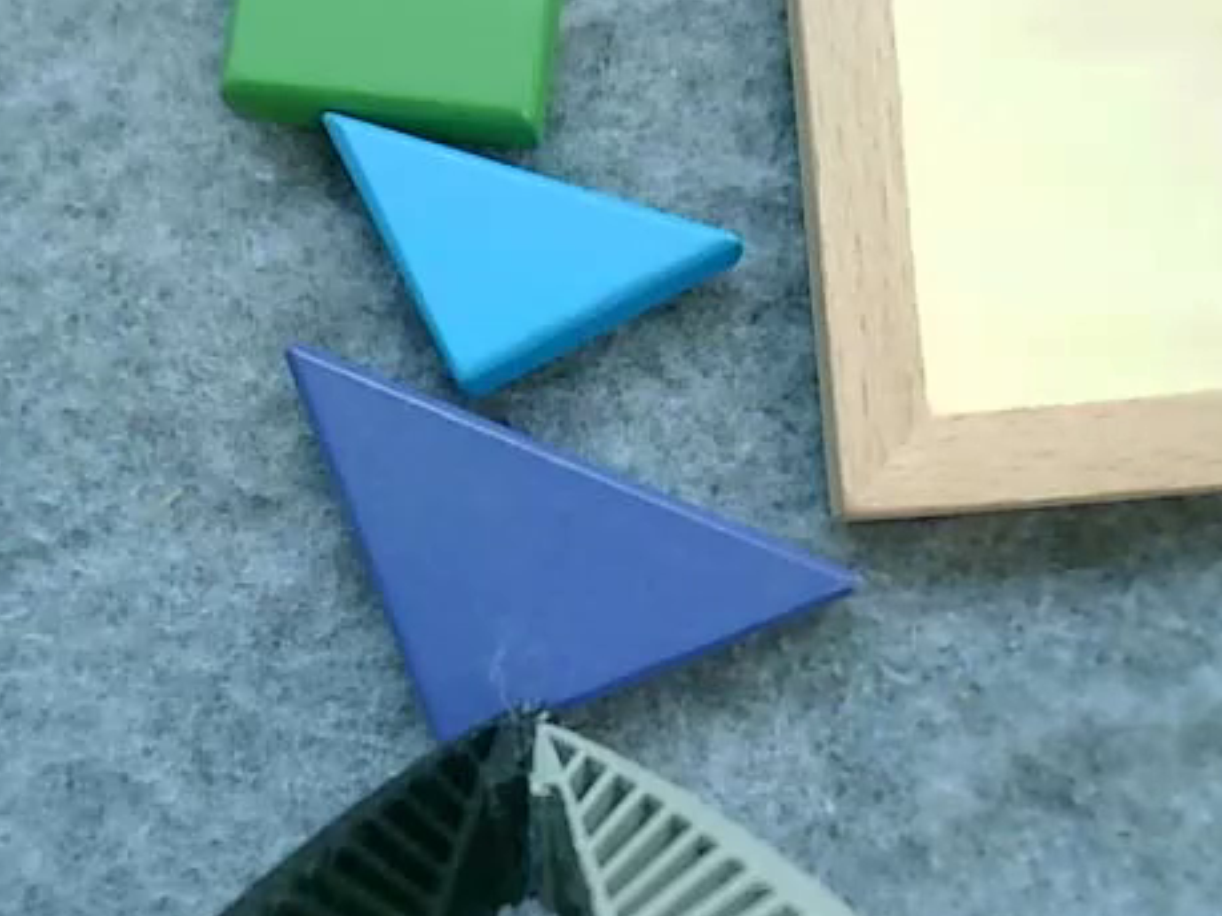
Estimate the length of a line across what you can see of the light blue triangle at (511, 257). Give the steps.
Real span ≈ 2.4 cm
Opposite edges: (471, 391), (536, 175)
Span in pixels = √((536 − 471)² + (391 − 175)²) = 226 px
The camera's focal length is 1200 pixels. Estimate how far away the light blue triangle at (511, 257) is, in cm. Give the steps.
Depth = focal length × real span / span in pixels = 1200 × 2.4 / 226 = 12.7 cm
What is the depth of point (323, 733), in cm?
13.3
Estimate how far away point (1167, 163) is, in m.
0.129
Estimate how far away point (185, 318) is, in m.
0.137
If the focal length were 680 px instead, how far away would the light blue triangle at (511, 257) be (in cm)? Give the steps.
Depth = focal length × real span / span in pixels = 680 × 2.4 / 226 = 7.2 cm
